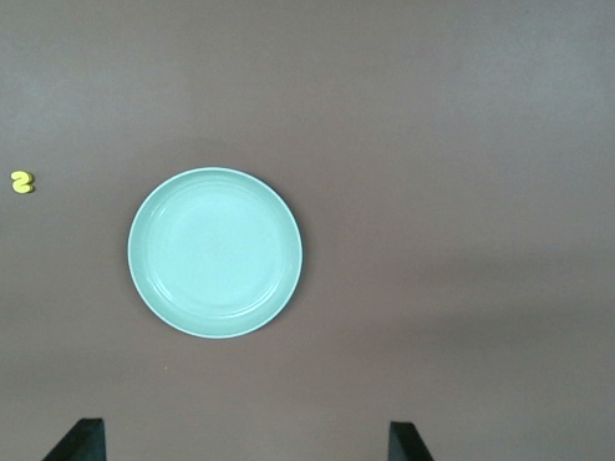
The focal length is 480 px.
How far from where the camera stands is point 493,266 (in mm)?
587

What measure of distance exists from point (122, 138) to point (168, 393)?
31.6 cm

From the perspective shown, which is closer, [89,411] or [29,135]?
[29,135]

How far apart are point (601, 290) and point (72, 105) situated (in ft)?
2.174

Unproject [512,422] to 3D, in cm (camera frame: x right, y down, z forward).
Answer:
(26.4, 24.9, 61.8)

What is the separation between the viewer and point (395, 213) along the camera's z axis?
0.572 metres

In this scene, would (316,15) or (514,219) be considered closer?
(316,15)

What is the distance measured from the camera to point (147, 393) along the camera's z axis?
1.940 feet

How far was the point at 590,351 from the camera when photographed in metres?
0.608

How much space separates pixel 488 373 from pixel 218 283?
14.00 inches

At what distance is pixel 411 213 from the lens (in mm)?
573

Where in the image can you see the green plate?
(215, 252)

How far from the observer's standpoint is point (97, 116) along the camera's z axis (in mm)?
541

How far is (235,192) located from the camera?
549mm

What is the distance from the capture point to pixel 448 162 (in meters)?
0.567

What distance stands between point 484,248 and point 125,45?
1.552 feet

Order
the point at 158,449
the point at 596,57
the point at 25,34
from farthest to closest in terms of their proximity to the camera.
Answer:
the point at 158,449 → the point at 596,57 → the point at 25,34

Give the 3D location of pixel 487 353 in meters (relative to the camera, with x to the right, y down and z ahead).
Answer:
(0.224, 0.153, 0.603)
